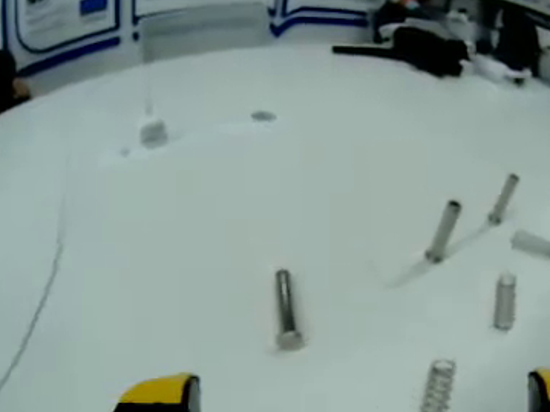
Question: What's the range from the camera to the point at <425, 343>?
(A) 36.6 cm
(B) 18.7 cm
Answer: B

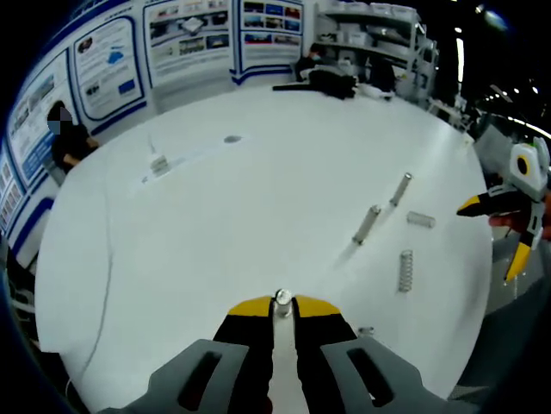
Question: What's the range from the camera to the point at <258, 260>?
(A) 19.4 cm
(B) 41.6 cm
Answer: A

